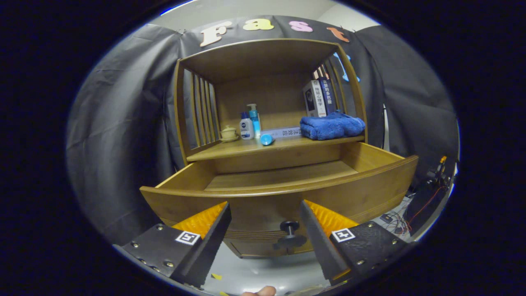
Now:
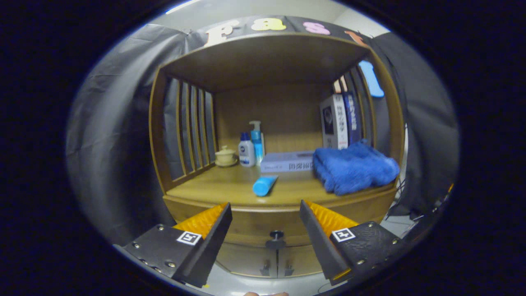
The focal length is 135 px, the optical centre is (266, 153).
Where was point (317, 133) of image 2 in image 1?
[302, 111]
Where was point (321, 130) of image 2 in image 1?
[305, 108]
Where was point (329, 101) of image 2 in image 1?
[309, 85]
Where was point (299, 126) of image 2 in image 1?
[287, 107]
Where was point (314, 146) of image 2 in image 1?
[300, 119]
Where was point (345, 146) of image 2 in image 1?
[324, 115]
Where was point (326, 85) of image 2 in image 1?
[307, 74]
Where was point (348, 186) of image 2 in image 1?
[326, 132]
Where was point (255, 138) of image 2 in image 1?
[253, 116]
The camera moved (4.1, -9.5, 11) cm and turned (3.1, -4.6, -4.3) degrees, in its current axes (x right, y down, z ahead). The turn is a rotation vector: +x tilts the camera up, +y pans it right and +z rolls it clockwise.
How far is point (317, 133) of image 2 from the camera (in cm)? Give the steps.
Match in image 1: (302, 111)
Lens distortion: too large to triangulate
Depth by eye ~ 51.1 cm
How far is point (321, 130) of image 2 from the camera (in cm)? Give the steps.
Match in image 1: (305, 108)
Lens distortion: too large to triangulate
Depth by eye ~ 50.7 cm
